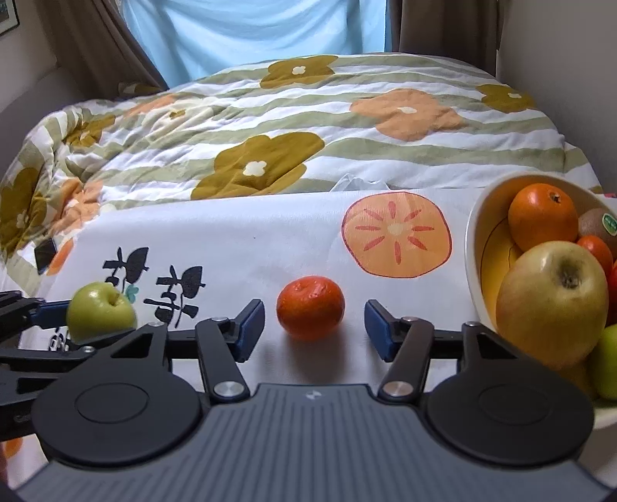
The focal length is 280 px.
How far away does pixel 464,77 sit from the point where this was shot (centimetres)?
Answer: 79.4 centimetres.
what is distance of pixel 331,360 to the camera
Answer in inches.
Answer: 6.1 inches.
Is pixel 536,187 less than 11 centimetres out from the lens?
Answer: No.
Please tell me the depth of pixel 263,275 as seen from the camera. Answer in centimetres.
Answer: 19.8 centimetres.
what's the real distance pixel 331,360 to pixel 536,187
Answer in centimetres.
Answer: 18.2 centimetres.
